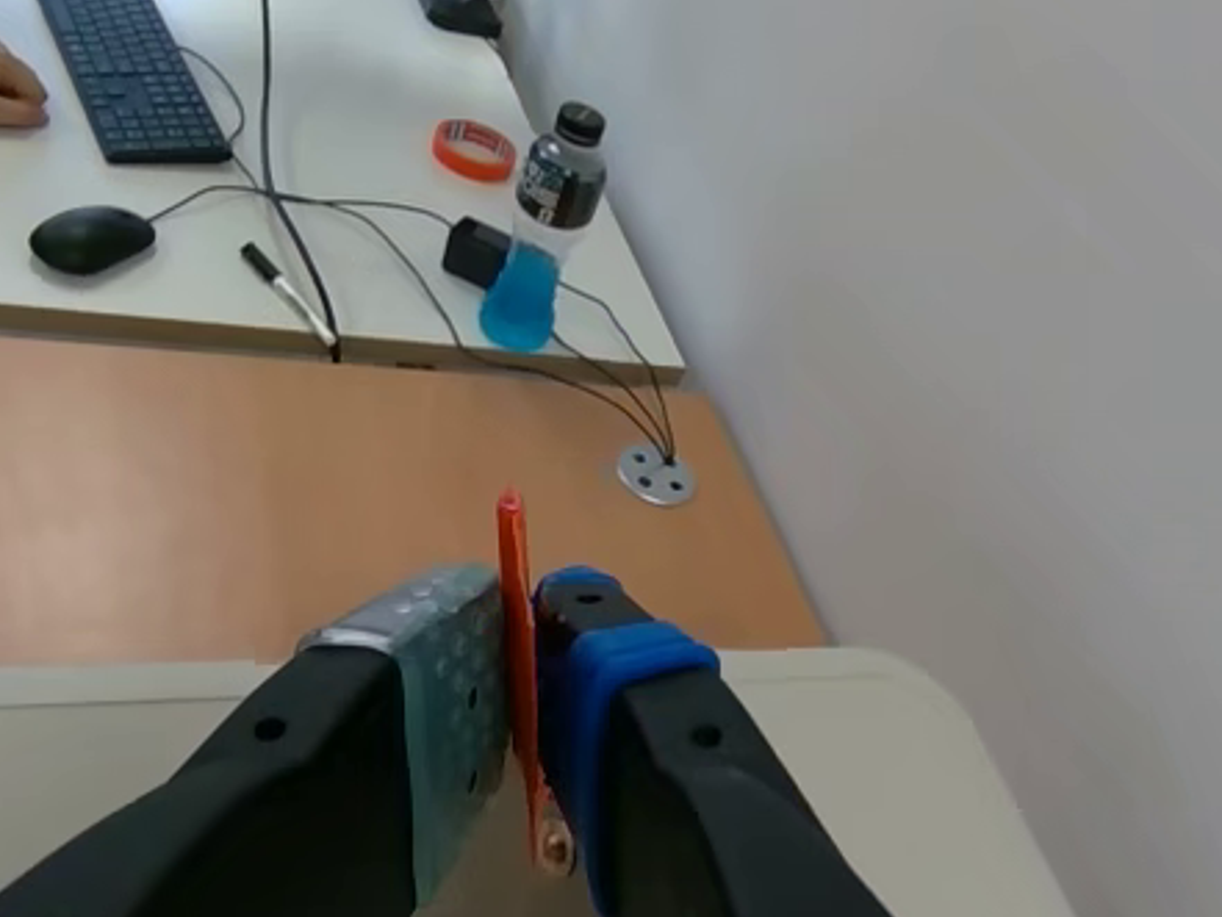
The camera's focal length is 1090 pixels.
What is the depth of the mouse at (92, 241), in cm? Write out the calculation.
Real size ≈ 9.3 cm
Opposite edges: (31, 241), (153, 241)
Size in the image = 153 - 31 = 122 px
Depth = focal length × real size / size in the image = 1090 × 9.3 / 122 = 83.1 cm
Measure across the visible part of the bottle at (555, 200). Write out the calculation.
Real size ≈ 22.3 cm
Opposite edges: (503, 343), (589, 109)
Size in the image = √((589 - 503)² + (343 - 109)²) = 249 px
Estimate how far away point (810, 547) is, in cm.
92.8
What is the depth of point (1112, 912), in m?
0.666
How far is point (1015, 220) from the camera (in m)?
0.711
